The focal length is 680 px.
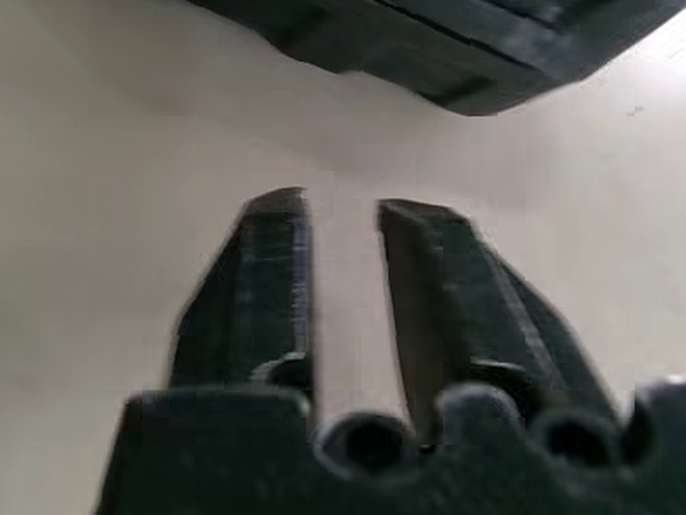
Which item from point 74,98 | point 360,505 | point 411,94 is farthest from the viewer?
point 411,94

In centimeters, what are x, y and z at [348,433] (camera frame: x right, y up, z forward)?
(0.0, -1.6, 6.3)

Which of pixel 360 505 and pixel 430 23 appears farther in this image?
pixel 430 23

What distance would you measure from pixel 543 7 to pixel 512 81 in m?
0.021

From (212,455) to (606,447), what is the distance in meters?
0.036

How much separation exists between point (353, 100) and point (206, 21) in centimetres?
3.8

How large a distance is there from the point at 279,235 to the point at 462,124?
0.104 meters

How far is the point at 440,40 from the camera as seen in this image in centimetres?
13.8

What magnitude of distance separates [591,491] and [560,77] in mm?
116

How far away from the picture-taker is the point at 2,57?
0.110 m

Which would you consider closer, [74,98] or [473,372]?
[473,372]

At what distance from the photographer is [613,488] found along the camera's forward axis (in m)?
0.059

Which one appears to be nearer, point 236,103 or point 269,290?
point 269,290

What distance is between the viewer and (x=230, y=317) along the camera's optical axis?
7.0cm

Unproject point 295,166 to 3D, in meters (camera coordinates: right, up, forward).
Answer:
(-0.010, 0.019, 0.140)

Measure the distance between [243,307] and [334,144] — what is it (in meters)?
0.082

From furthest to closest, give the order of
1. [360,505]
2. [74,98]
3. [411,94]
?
[411,94]
[74,98]
[360,505]

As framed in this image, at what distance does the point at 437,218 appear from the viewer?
3.62 inches

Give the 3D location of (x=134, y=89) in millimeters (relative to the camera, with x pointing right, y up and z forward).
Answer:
(-39, 32, 123)

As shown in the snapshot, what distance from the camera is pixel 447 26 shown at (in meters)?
0.133

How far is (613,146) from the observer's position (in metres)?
0.208

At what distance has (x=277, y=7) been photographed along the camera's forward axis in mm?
129

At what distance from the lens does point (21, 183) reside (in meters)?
0.106
